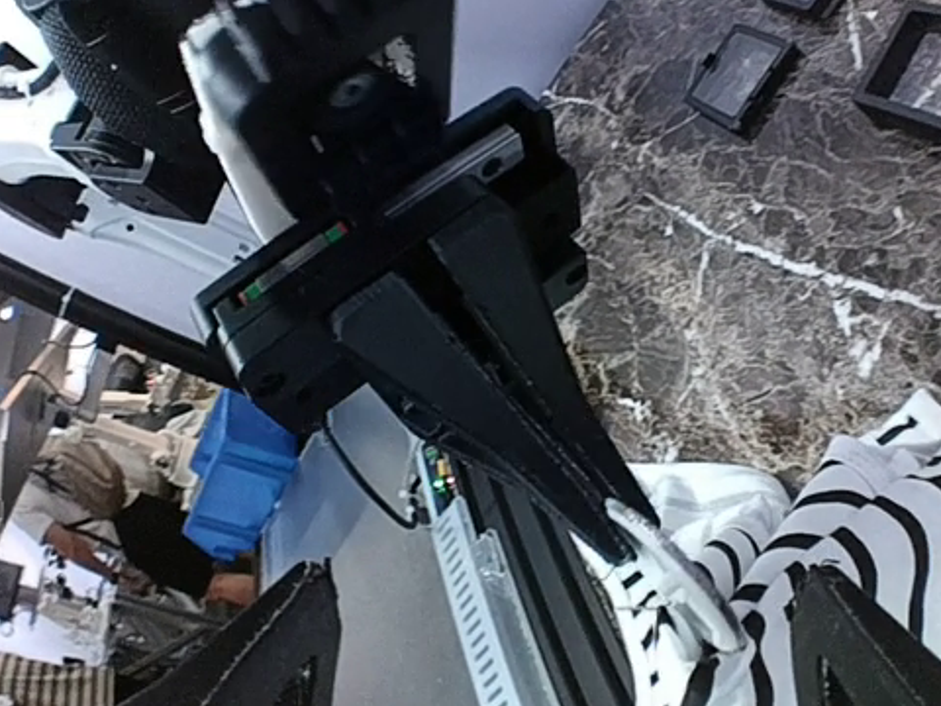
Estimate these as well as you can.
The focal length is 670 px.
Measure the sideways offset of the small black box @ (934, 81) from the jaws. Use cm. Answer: 18.9 centimeters right
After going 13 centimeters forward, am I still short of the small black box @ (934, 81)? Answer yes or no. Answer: yes
